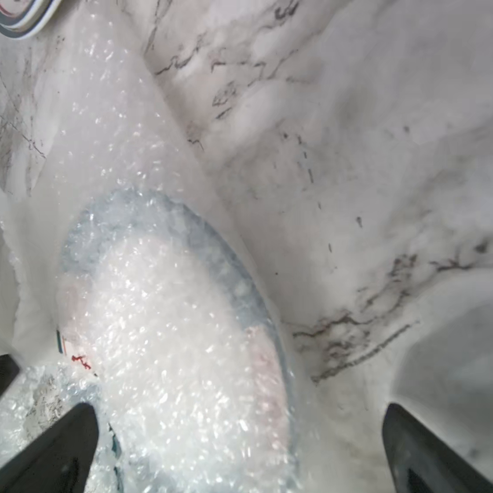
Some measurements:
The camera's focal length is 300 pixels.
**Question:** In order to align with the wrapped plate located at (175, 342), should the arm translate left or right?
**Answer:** left

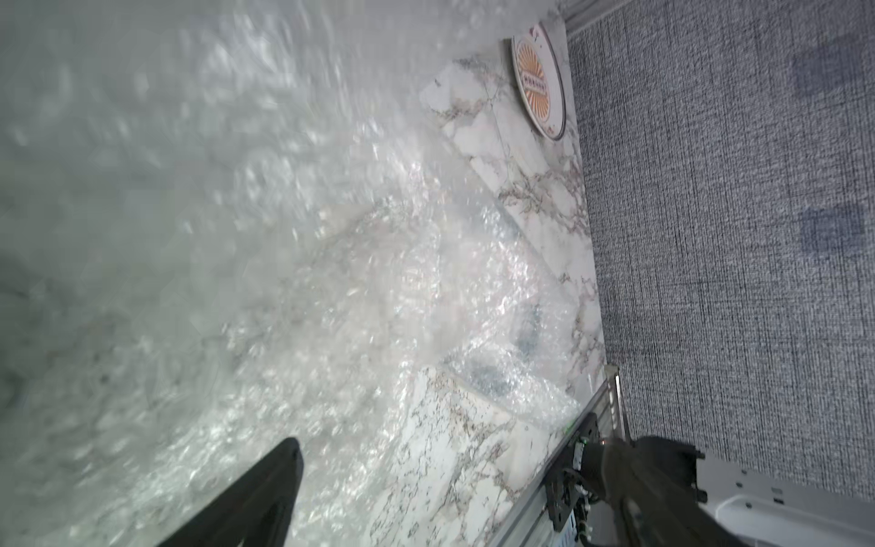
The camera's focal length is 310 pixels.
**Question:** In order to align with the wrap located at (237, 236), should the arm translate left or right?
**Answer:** left

